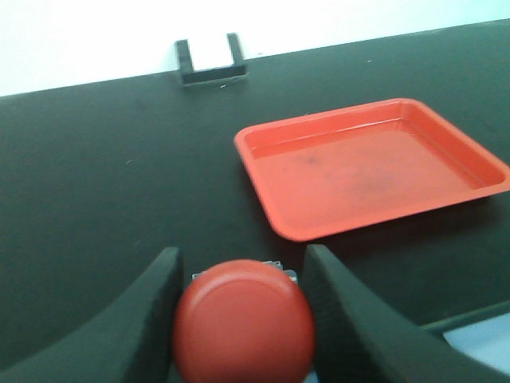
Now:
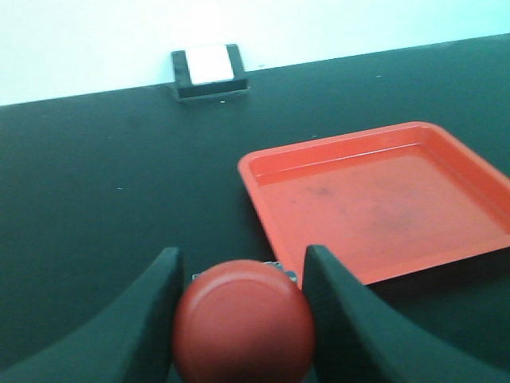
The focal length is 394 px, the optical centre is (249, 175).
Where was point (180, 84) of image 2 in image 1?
[184, 71]
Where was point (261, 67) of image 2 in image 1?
[259, 55]
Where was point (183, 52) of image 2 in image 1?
[186, 41]
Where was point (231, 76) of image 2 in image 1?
[231, 63]
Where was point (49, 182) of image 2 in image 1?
[66, 157]
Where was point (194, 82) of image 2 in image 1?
[195, 69]
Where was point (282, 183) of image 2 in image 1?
[275, 155]
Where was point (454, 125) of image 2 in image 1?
[436, 102]
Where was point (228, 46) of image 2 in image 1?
[228, 35]
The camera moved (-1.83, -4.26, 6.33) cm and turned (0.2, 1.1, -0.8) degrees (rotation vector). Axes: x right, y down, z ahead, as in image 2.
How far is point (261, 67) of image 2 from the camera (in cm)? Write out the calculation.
Same point in image 1: (259, 55)
Lens distortion: small
Without the rotation = (259, 55) rotated by (-0.2, -1.1, 0.8) degrees = (253, 57)
Parallax in y = 57 - 67 = -10 px
Pixels from centre = 57 - 175 = -118 px
Depth = (focal length · move down - pixels from centre · move ahead) / parallax = (394 · (-4.26) - (-118) · 6.33) / (-10) = (-1678.44 - (-746.94)) / (-10) = -931.5 / (-10) = 93.2 cm
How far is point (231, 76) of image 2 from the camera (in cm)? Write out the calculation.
Same point in image 1: (231, 63)
Lens distortion: small
Without the rotation = (231, 63) rotated by (-0.2, -1.1, 0.8) degrees = (225, 64)
Parallax in y = 64 - 76 = -12 px
Pixels from centre = 64 - 175 = -111 px
Depth = (focal length · move down - pixels from centre · move ahead) / parallax = (394 · (-4.26) - (-111) · 6.33) / (-12) = (-1678.44 - (-702.63)) / (-12) = -975.81 / (-12) = 81.3 cm
